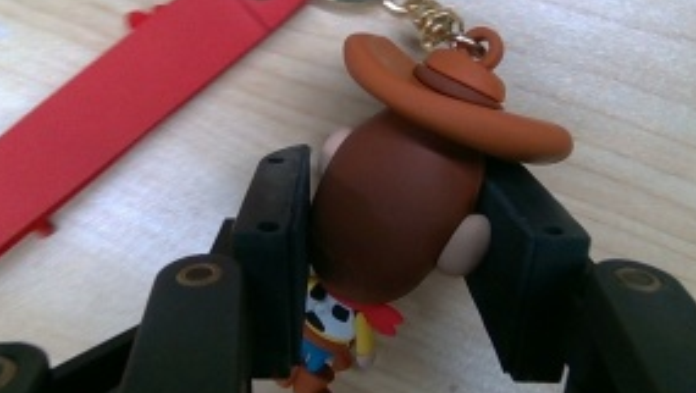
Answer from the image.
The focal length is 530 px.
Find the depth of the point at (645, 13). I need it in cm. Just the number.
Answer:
10.6
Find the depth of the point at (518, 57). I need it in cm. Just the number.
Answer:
10.7
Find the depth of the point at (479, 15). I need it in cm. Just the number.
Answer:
10.6
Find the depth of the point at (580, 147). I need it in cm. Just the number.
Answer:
11.1
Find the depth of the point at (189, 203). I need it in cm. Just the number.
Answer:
11.1
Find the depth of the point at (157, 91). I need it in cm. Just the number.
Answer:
10.2
